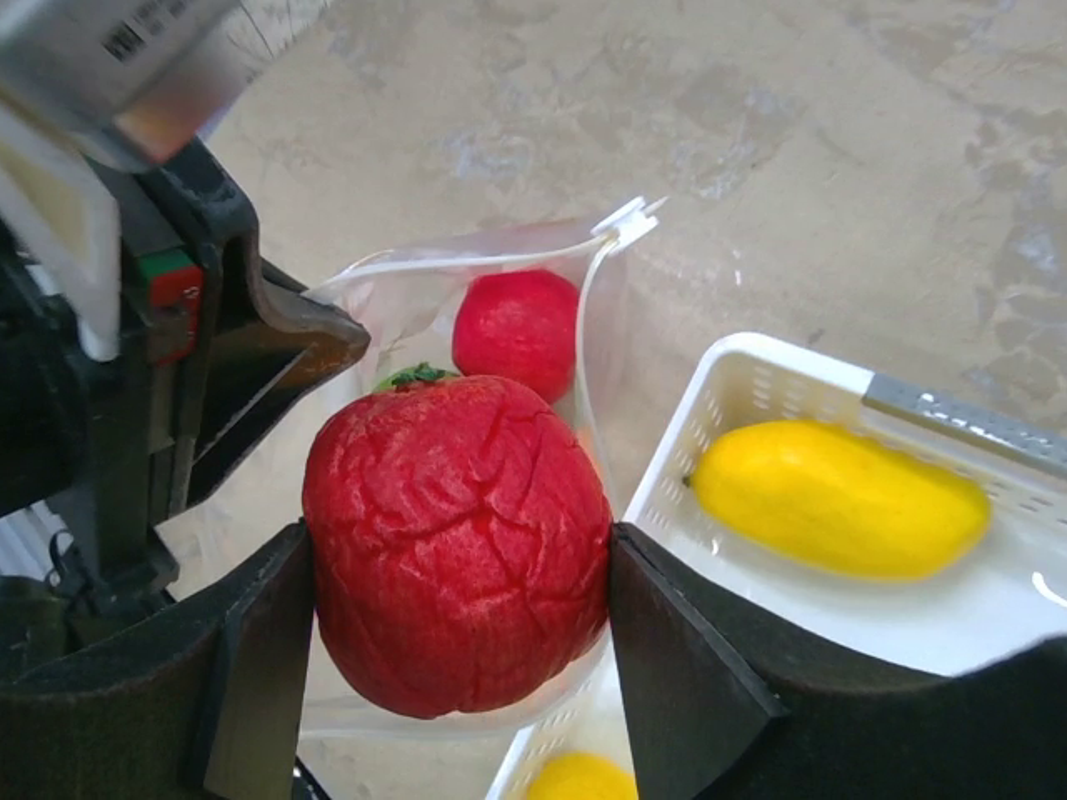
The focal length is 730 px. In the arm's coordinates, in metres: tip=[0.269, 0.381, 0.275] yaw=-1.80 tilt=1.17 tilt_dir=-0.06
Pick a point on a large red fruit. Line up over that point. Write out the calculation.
Large red fruit: pixel (454, 502)
Going straight down, the gripper lands at: (464, 537)
Gap right in the picture ≈ 0.009 m
Gap up in the picture ≈ 0.001 m
Picture right, in the arm's axes = (cos(yaw), sin(yaw)) = (cos(-1.80), sin(-1.80)) = (-0.227, -0.974)
Picture up, in the arm's axes = (-sin(yaw), cos(yaw)) = (0.974, -0.227)
Move = gap right × picture right + gap up × picture up = 0.009 × (-0.227, -0.974) + 0.001 × (0.974, -0.227) = (-0.001, -0.009) m
Target = tip + move = (0.269, 0.381) + (-0.001, -0.009) = (0.268, 0.372) m
Length of the move = √((-0.001)² + (-0.009)²) = 0.009 m
Lined up before moving (within 0.02 m)? 0.009 < 0.02, so yes
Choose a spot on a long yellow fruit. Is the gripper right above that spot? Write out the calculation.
Long yellow fruit: pixel (839, 494)
Going straight down, the gripper lands at: (464, 537)
Gap right in the picture ≈ 0.092 m
Gap up in the picture ≈ 0.041 m
Picture right, in the arm's axes = (cos(yaw), sin(yaw)) = (cos(-1.80), sin(-1.80)) = (-0.227, -0.974)
Picture up, in the arm's axes = (-sin(yaw), cos(yaw)) = (0.974, -0.227)
Move = gap right × picture right + gap up × picture up = 0.092 × (-0.227, -0.974) + 0.041 × (0.974, -0.227) = (0.019, -0.099) m
Target = tip + move = (0.269, 0.381) + (0.019, -0.099) = (0.288, 0.282) m
Length of the move = √(0.019² + (-0.099)²) = 0.101 m
Lined up (within 0.02 m)? 0.101 ≥ 0.02, so no
